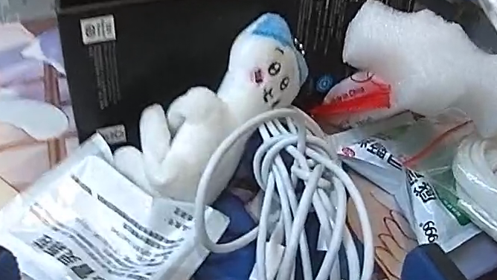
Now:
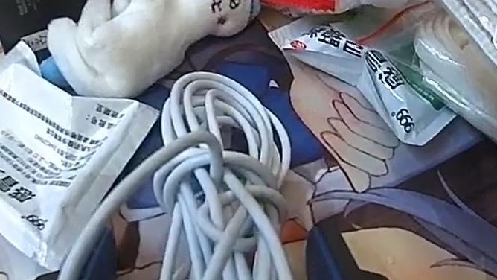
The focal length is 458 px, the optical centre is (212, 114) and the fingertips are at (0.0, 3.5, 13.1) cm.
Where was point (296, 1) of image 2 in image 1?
[352, 108]
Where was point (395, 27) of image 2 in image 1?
[435, 151]
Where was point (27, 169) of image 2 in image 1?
[102, 259]
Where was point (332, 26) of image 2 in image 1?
[380, 140]
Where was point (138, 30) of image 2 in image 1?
[212, 139]
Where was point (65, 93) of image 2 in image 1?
[142, 191]
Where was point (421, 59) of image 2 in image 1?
[458, 182]
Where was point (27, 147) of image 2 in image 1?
[103, 237]
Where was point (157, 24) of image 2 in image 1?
[232, 137]
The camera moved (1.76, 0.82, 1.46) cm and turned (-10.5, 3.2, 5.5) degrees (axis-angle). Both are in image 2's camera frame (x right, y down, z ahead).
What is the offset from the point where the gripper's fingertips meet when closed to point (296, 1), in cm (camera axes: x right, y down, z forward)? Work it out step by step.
Same point in image 1: (352, 108)
Lens distortion: too large to triangulate
Depth by eye ≈ 17.6 cm
Right of the camera ≈ 3.4 cm
Down from the camera ≈ -4.5 cm
From the fingertips = (right, down, depth) − fingertips = (3.4, -4.5, 17.6) − (0.0, 3.5, 13.1) = (3.4, -8.0, 4.5) cm
Is that point where the fingertips would close? no
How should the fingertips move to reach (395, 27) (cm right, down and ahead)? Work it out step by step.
Same point in image 1: (435, 151)
Lens distortion: too large to triangulate
Depth by eye ≈ 16.8 cm
Right of the camera ≈ 7.2 cm
Down from the camera ≈ -3.5 cm
From the fingertips = (right, down, depth) − fingertips = (7.2, -3.5, 16.8) − (0.0, 3.5, 13.1) = (7.2, -7.0, 3.7) cm
Is that point where the fingertips would close? no
